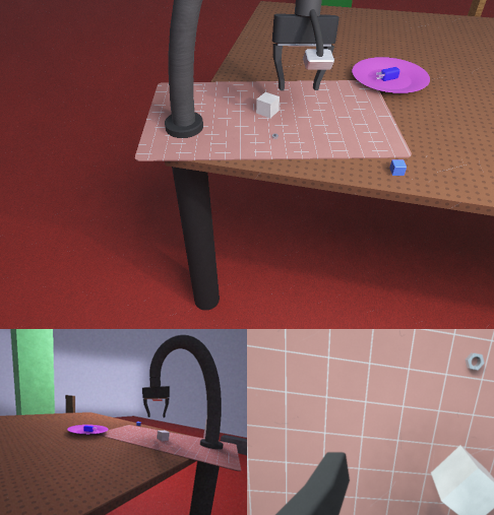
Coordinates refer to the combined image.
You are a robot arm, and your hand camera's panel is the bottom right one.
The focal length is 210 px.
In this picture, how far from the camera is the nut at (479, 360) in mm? About 164 millimeters
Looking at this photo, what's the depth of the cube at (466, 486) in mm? About 163 millimeters
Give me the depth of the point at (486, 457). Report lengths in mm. About 197 millimeters
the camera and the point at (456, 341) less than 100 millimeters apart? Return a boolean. False
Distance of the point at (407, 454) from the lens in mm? About 202 millimeters
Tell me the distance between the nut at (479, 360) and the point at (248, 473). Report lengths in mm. About 232 millimeters
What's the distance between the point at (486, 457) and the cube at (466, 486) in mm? About 54 millimeters
